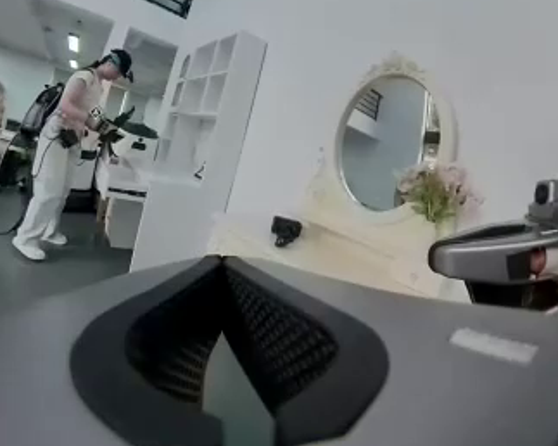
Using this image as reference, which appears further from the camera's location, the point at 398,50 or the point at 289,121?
the point at 289,121

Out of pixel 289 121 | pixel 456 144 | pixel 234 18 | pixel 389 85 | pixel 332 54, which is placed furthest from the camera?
pixel 234 18

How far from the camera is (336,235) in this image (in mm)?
1149

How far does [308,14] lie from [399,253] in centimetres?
139.0

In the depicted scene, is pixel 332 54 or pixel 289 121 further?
pixel 289 121

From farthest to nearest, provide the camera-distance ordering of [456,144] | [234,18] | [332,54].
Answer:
[234,18] > [332,54] > [456,144]

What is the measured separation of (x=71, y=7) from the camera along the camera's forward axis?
170.6cm

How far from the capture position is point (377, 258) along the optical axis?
3.387 ft

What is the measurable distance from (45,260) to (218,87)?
166.2 cm

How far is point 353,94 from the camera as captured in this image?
1068mm

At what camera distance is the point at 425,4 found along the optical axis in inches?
32.30

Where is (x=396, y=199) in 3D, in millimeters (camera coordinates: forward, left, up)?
(1019, -454, 72)

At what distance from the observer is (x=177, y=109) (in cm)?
190.1

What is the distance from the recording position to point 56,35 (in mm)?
2422

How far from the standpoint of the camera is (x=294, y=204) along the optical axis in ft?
4.46

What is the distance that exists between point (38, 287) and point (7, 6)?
3.92 m

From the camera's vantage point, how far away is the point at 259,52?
59.65 inches

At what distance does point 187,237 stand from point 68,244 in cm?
98.4

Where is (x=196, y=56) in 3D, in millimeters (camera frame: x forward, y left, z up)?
(1766, 657, 1357)

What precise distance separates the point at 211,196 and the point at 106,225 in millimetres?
1143

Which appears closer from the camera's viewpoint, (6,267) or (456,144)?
(456,144)

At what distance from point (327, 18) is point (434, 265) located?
4.922ft

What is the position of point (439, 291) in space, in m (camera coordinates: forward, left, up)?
(0.809, -0.491, -0.230)
